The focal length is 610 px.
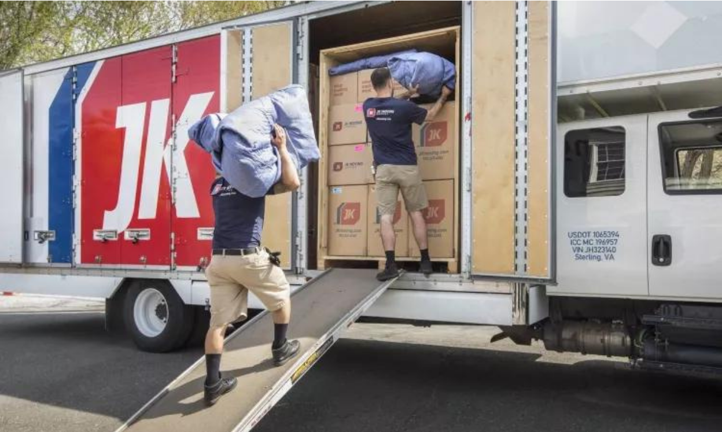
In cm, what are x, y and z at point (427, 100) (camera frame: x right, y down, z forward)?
(62, -107, 566)

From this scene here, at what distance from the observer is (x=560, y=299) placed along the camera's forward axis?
5.21m

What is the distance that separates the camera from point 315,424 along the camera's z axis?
4559 mm

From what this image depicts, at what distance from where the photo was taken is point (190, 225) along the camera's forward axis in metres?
6.42

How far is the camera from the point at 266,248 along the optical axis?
4.17 m

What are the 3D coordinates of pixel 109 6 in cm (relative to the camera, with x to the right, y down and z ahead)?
(-674, -561, 1627)

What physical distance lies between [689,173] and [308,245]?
11.0ft

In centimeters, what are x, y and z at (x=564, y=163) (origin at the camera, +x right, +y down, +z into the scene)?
(171, -44, 508)

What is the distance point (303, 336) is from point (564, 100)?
9.60ft

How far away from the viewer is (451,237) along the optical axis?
531 centimetres

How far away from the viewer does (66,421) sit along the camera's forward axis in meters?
4.71

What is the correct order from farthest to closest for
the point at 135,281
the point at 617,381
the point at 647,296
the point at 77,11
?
1. the point at 77,11
2. the point at 135,281
3. the point at 617,381
4. the point at 647,296

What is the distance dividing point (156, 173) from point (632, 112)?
4862 millimetres

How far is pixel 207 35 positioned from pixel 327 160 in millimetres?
1916

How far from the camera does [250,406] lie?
3.76 meters

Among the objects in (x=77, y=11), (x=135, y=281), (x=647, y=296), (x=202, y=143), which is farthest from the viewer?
(x=77, y=11)

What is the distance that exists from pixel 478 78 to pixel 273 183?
206 centimetres

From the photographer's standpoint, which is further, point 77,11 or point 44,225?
point 77,11

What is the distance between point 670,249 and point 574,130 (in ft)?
3.98

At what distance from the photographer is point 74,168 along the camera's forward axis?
725 cm

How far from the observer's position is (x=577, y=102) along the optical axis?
17.1ft

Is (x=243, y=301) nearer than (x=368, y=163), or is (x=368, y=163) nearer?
(x=243, y=301)
